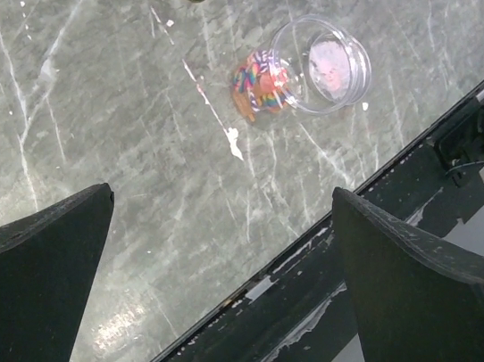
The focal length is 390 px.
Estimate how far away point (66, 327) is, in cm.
11.2
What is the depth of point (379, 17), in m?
0.484
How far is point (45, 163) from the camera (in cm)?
32.1
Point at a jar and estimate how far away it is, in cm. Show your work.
Position in the image: (304, 72)
Opposite edges: (295, 20), (304, 111)
Size in the image = sqrt((304 - 295)**2 + (111 - 20)**2) = 91 px
Physical size ~ 10.5 cm
Distance from the camera = focal length * physical size / size in the image = 390 * 10.5 / 91 = 45.0 cm
